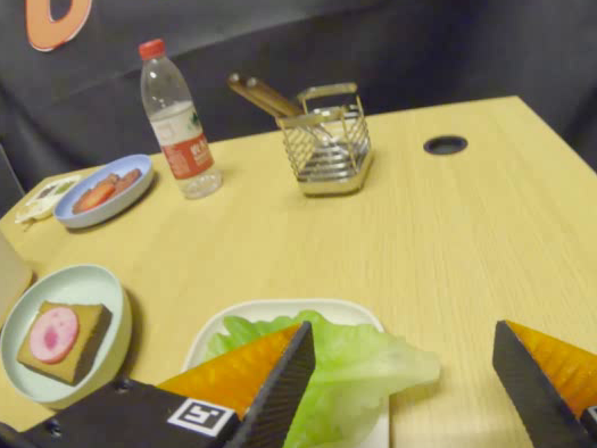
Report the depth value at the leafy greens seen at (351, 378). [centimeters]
From where the picture was taken, the leafy greens seen at (351, 378) is about 18.5 cm away.
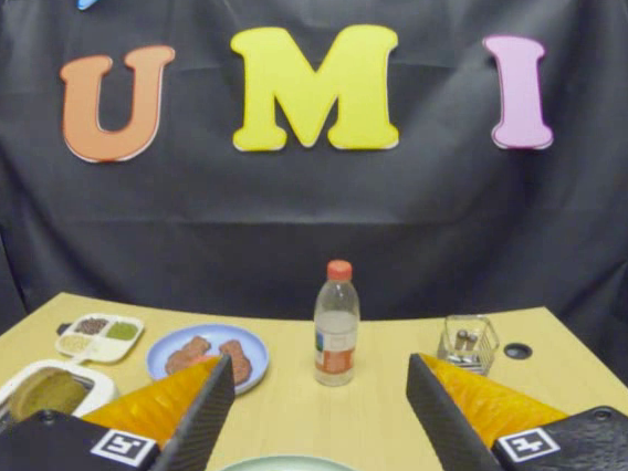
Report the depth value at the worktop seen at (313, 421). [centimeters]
From where the picture was taken, the worktop seen at (313, 421) is about 42.6 cm away.
